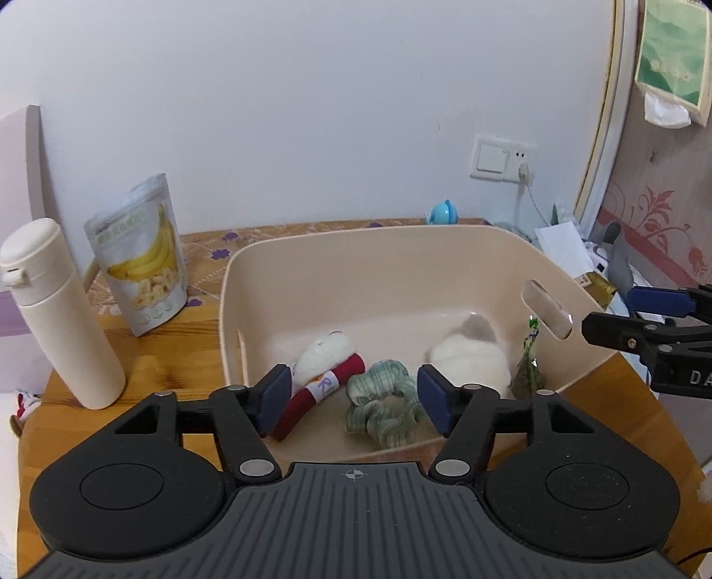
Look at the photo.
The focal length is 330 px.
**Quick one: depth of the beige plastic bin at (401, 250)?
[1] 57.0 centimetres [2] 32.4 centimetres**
2

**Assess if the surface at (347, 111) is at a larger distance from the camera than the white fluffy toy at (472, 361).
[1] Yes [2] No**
1

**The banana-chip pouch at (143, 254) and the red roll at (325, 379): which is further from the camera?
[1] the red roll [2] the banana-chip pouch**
2

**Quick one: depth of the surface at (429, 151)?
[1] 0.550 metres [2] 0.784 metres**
1

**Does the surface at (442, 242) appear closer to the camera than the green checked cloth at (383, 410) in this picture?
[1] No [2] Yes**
1

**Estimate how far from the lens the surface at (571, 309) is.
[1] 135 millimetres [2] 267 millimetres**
2

